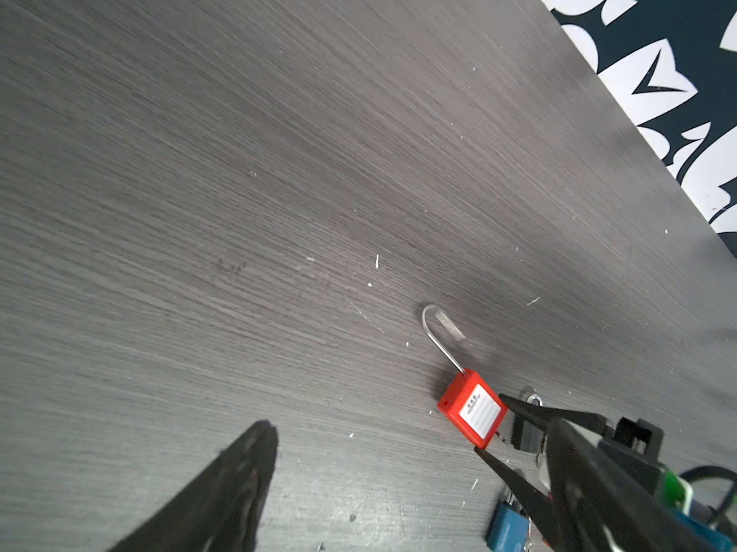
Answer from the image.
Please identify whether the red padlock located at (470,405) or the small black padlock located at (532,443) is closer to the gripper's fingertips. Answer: the red padlock
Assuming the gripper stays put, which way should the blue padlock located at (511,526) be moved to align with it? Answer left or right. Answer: left
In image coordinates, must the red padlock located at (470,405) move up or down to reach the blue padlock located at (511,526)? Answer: down
